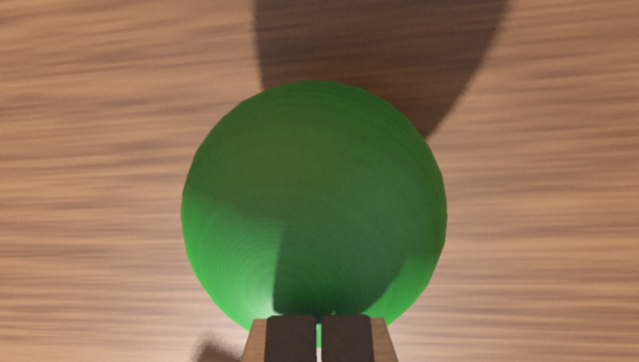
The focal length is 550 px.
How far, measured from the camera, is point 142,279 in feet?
0.69

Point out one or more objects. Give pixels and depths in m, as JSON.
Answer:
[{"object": "ball", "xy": [313, 207], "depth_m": 0.109}]

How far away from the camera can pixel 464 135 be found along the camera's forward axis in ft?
0.53

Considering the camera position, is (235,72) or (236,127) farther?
(235,72)

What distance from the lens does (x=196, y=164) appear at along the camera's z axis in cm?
12.6

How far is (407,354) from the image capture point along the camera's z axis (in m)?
0.20

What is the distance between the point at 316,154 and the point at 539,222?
0.298 feet

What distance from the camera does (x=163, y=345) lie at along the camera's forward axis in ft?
0.74

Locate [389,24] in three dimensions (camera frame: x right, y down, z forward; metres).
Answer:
(0.019, -0.042, 0.149)

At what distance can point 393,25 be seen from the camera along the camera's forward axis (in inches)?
5.86

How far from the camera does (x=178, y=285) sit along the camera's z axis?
0.685ft

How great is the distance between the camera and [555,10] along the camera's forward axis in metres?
0.14

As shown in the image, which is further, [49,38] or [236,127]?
[49,38]

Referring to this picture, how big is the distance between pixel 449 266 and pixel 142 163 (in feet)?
0.35

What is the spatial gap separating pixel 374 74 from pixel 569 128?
56 mm

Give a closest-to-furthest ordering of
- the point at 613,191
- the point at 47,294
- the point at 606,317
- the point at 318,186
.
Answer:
the point at 318,186
the point at 613,191
the point at 606,317
the point at 47,294

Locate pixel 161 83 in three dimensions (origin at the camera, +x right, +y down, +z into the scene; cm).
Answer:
(-4.9, -3.0, 17.0)

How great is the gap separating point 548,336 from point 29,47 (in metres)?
0.20
